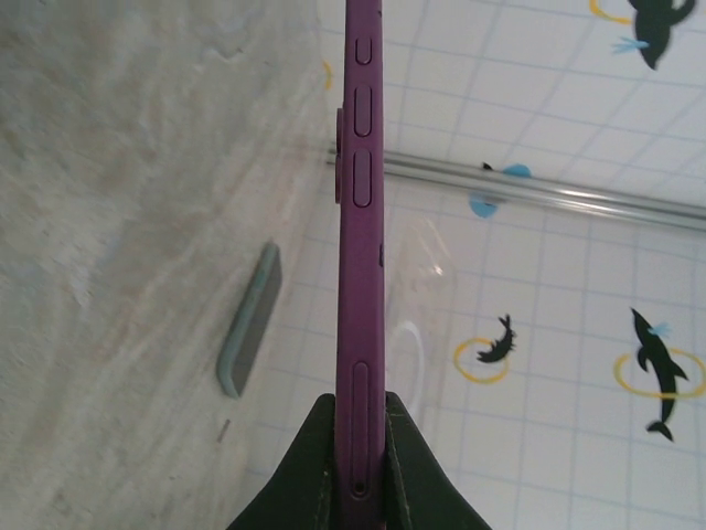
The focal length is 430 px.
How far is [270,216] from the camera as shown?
437 mm

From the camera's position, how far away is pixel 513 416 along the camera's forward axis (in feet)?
2.05

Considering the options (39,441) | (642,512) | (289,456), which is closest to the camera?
(289,456)

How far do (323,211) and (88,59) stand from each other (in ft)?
1.85

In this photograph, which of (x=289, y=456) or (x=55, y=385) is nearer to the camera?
(x=289, y=456)

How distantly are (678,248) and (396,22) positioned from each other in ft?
1.91

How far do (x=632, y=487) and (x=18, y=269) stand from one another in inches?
29.24

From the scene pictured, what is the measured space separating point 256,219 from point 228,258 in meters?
0.06

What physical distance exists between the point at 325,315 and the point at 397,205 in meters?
0.22

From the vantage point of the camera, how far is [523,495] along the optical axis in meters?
0.59

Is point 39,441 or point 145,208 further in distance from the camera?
point 145,208

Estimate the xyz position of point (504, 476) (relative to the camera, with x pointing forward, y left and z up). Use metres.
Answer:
(0.602, -0.215, -0.293)

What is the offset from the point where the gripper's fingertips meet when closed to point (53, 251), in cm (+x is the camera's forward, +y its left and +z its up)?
(6.8, 11.5, 3.9)

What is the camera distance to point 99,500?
0.747 feet

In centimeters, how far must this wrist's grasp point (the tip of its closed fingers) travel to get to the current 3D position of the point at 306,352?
57.1

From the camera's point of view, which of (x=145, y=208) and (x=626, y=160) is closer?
(x=145, y=208)

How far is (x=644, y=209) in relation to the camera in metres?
0.69

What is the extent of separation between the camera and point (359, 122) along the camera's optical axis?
86 millimetres

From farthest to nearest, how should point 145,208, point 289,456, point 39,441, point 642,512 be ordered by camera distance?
point 642,512 → point 145,208 → point 39,441 → point 289,456

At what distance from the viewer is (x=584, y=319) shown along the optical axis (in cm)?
66.6

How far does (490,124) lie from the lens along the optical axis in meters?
0.61

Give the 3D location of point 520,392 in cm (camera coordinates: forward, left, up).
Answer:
(63.6, -24.9, -18.5)

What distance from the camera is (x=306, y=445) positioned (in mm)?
70

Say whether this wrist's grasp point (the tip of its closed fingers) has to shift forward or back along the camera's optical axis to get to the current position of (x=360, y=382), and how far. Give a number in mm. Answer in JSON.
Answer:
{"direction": "back", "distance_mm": 22}

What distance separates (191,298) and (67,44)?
6.81 inches

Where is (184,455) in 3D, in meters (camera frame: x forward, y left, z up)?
(0.334, 0.130, -0.146)

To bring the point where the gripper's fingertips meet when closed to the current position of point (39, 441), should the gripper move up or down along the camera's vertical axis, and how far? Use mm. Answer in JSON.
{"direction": "down", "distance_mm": 38}
